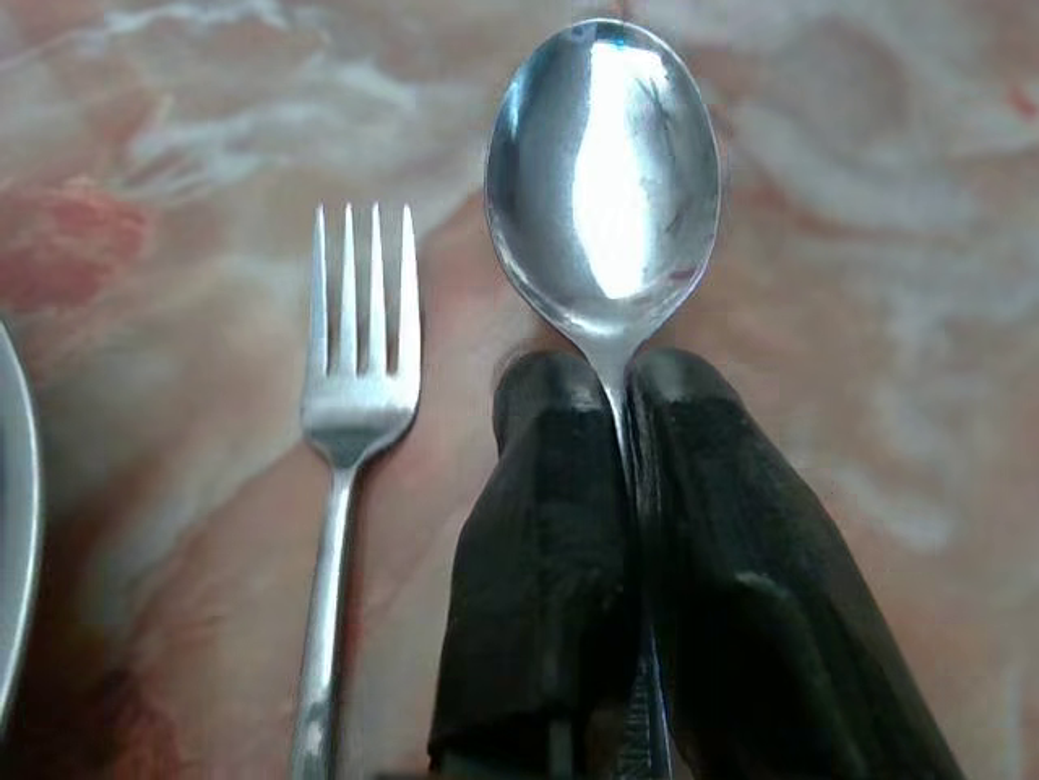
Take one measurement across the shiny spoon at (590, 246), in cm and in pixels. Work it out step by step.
Actual size ≈ 4.2 cm
Opposite edges: (487, 213), (698, 281)
Size in the image = √((698 − 487)² + (281 − 213)²) = 222 px
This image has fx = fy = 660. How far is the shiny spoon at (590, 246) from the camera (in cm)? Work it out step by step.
Distance = focal length × actual size / size in the image = 660 × 4.2 / 222 = 12.5 cm
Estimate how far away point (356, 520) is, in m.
0.115
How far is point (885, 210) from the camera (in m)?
0.165
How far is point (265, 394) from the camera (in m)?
0.131
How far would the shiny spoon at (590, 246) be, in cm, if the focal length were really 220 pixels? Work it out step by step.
Distance = focal length × actual size / size in the image = 220 × 4.2 / 222 = 4.2 cm
